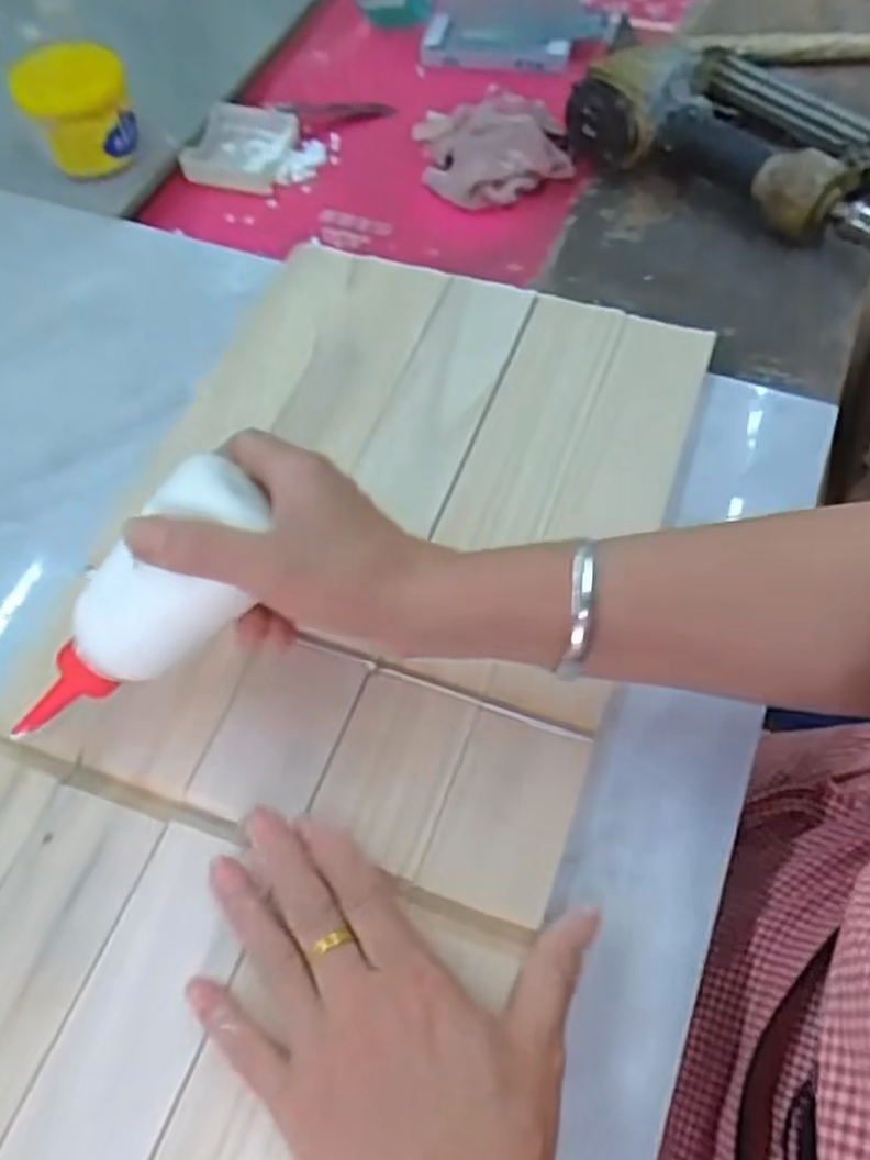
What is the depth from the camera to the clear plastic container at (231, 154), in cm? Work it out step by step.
Edge pixels: (181, 151), (292, 151)
Real size across the line of sight: about 8.9 cm
Apparent size = 292 - 181 = 111 px
Focal length: about 850 px
Distance = focal length * real size / apparent size = 850 * 8.9 / 111 = 68.2 cm
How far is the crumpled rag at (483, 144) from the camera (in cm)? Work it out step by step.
Edge pixels: (422, 176), (562, 132)
Real size across the line of sight: about 11.2 cm
Apparent size = sqrt((562 - 422)^2 + (176 - 132)^2) = 147 px
Distance = focal length * real size / apparent size = 850 * 11.2 / 147 = 64.8 cm
